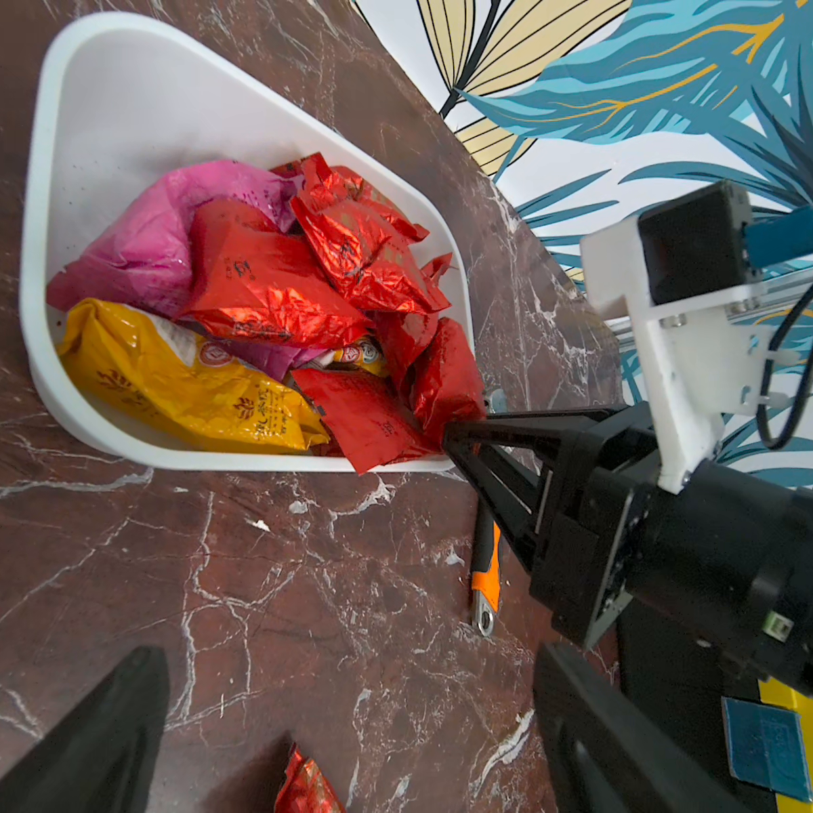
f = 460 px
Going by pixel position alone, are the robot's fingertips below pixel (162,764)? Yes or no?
No
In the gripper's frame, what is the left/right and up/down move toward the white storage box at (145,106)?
Left 8.8 centimetres, up 10.7 centimetres
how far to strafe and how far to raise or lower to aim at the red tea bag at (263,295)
Left 3.4 centimetres, up 4.4 centimetres
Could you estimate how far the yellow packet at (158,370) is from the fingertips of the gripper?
11.7 centimetres
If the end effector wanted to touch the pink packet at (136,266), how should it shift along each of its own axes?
Left 7.8 centimetres, up 5.5 centimetres, forward 10.8 centimetres
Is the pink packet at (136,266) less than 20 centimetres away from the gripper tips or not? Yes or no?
Yes
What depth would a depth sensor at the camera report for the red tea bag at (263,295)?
17.7 centimetres
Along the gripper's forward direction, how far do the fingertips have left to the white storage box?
16.7 centimetres
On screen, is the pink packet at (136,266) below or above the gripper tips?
Above
